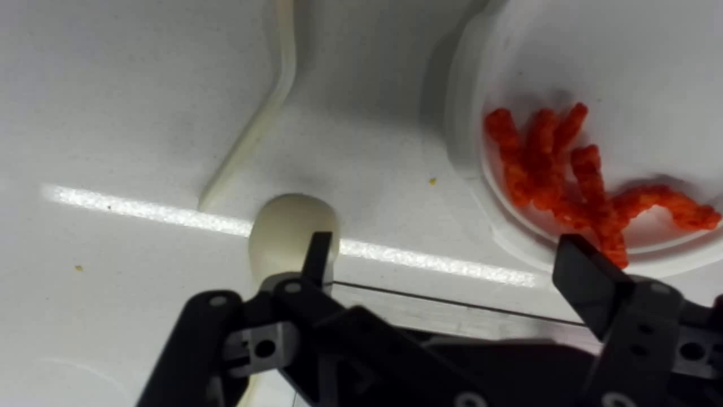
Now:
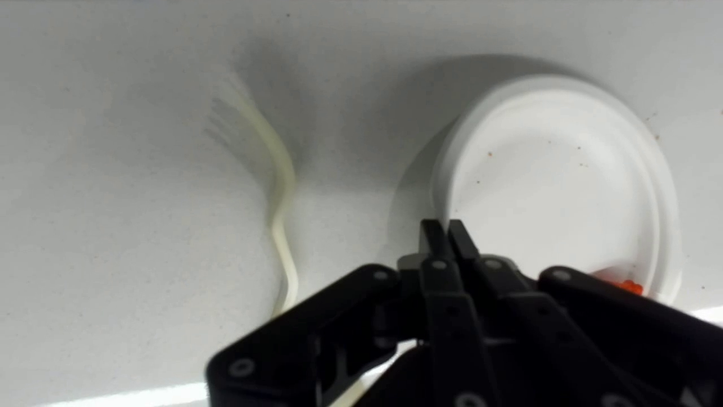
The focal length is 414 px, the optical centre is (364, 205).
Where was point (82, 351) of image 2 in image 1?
[29, 78]
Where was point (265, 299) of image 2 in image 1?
[251, 89]
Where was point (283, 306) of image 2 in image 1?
[270, 102]
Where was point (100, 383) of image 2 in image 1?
[47, 124]
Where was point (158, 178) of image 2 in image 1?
out of view
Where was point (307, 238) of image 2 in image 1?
[321, 27]
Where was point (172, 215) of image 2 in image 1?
out of view
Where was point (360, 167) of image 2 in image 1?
out of view
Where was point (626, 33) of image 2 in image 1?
out of view
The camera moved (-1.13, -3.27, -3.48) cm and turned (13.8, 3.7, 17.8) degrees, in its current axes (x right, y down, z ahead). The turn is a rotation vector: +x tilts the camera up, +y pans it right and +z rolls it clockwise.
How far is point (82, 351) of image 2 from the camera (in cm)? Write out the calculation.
In image 1: (29, 78)
Lens distortion: small
Without the rotation = (29, 78) rotated by (-13.8, -3.7, -17.8) degrees = (-21, 291)
Shift in x = -21 − 82 = -103 px
Pixels from centre = -21 − 364 = -385 px
Depth = (focal length × move right − pixels from centre × move ahead) / shift = (414 × (-1.13) − (-385) × (-3.48)) / (-103) = (-467.82 − 1339.8) / (-103) = -1807.62 / (-103) = 17.5 cm
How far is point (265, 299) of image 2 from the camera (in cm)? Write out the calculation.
In image 1: (251, 89)
Lens distortion: small
Without the rotation = (251, 89) rotated by (-13.8, -3.7, -17.8) degrees = (211, 232)
Shift in y = 232 − 299 = -67 px
Pixels from centre = 232 − 205 = 27 px
Depth = (focal length × move down − pixels from centre × move ahead) / shift = (414 × (-3.27) − 27 × (-3.48)) / (-67) = (-1353.78 − (-93.96)) / (-67) = -1259.82 / (-67) = 18.8 cm
